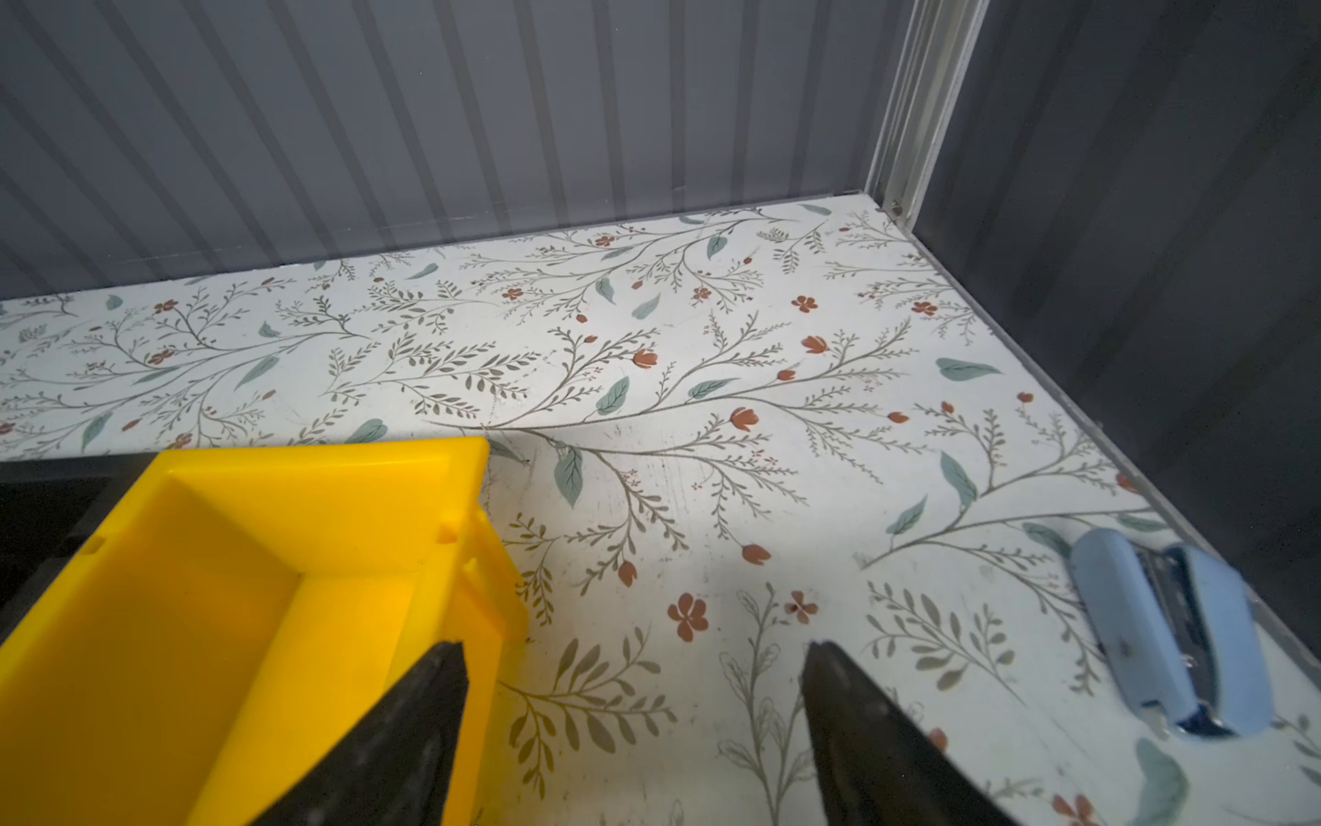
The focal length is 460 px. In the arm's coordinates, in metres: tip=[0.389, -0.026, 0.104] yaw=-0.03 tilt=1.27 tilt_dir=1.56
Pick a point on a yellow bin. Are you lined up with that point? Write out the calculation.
Yellow bin: at (272, 575)
Where the gripper would land, going straight down: (660, 769)
Error right in the image ≈ -0.163 m
Error up in the image ≈ 0.060 m
Image right, in the arm's axes = (cos(yaw), sin(yaw)) = (cos(-0.03), sin(-0.03)) = (1.000, -0.030)
Image up, in the arm's axes = (-sin(yaw), cos(yaw)) = (0.030, 1.000)
Move = error right * image right + error up * image up = -0.163 * (1.000, -0.030) + 0.060 * (0.030, 1.000) = (-0.161, 0.065) m
New position = tip + move = (0.389, -0.026) + (-0.161, 0.065) = (0.228, 0.039) m
Distance to move = sqrt((-0.161)^2 + 0.065^2) = 0.174 m
Lined up (within 0.02 m)? 0.174 >= 0.02, so no
